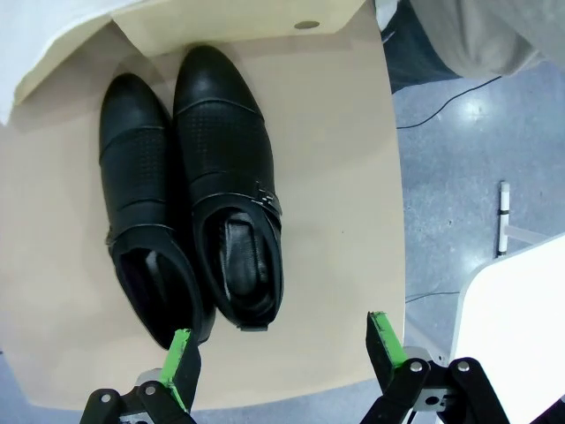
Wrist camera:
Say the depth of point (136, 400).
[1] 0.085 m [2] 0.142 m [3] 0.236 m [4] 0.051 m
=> [1]
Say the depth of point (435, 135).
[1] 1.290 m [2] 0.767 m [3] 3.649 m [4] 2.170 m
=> [1]
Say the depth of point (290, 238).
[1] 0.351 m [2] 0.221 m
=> [1]
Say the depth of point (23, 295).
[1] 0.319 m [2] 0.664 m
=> [1]
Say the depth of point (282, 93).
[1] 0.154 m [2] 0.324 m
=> [2]
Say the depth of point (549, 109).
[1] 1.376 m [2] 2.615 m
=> [1]
